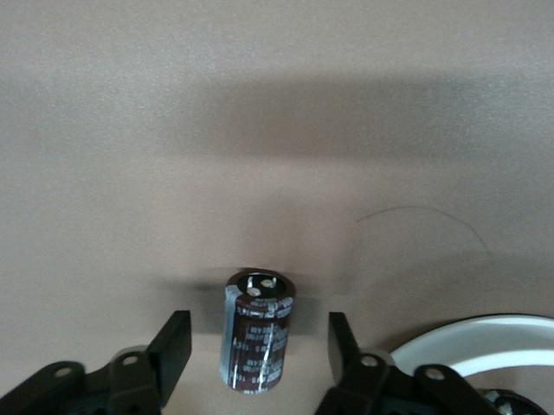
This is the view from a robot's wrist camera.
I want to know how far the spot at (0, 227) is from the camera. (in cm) 15.5cm
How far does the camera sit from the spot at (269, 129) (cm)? 13.9cm
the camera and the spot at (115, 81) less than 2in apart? no
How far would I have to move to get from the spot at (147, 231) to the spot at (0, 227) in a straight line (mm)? 69mm
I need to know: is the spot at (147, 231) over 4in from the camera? yes
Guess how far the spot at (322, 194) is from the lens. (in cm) 14.7cm
